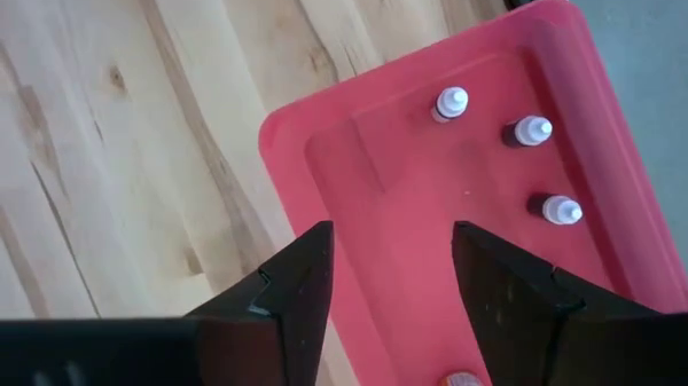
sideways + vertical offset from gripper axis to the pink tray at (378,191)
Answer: left by 1 mm; down by 47 mm
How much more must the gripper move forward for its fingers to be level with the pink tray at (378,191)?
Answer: 151 mm
